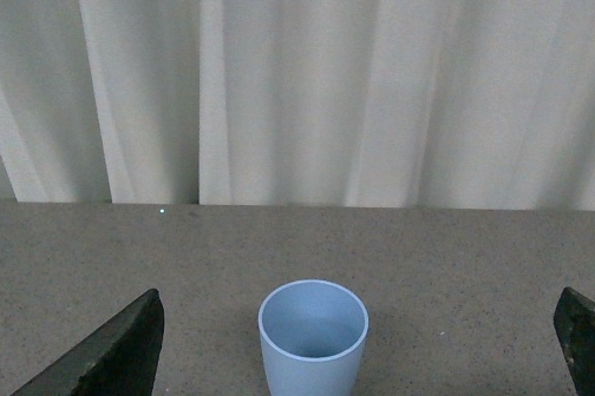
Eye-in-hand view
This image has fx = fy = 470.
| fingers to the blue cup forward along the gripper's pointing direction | 21 centimetres. |
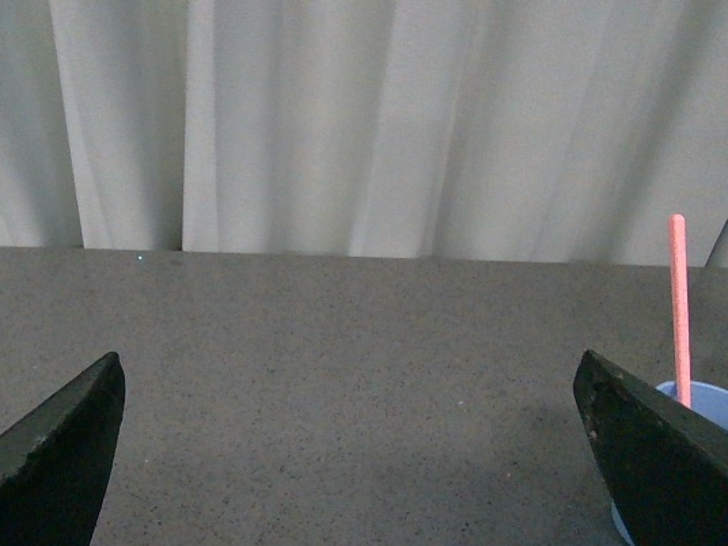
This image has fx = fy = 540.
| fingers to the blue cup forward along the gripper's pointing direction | 18 centimetres. |
